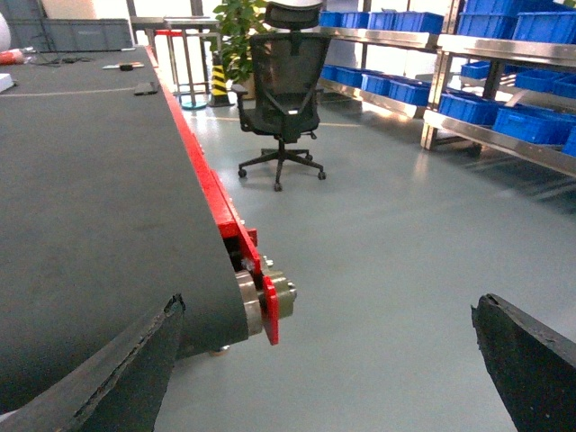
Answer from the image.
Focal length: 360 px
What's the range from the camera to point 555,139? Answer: 7.5 feet
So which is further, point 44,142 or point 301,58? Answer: point 301,58
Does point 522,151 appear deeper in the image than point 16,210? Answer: yes
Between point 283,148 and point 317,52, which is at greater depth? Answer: point 283,148
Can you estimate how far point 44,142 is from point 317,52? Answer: 5.6 feet
